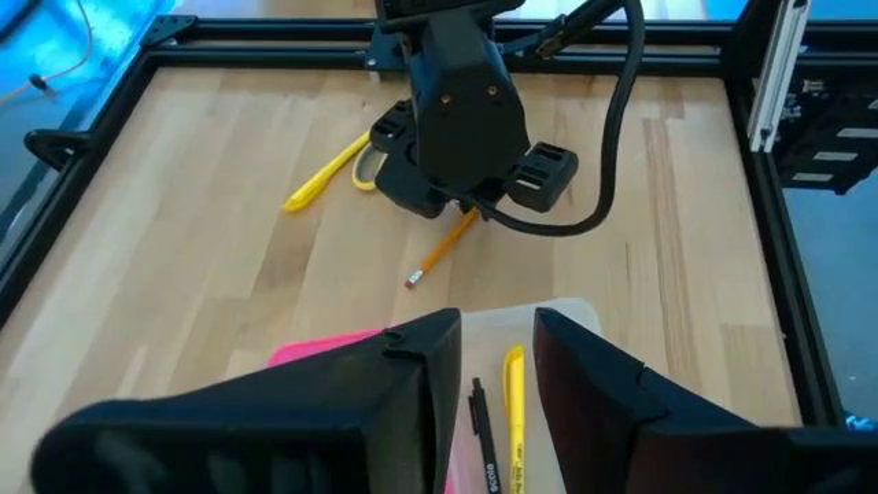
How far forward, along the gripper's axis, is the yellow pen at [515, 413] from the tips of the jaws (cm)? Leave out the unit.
18.1

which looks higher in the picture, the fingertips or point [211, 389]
the fingertips

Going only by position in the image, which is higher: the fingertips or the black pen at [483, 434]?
the fingertips

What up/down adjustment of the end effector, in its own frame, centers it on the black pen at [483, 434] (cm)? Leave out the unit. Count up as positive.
-19.1

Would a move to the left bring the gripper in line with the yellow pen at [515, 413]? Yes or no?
no

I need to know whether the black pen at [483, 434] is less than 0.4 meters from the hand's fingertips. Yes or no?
yes

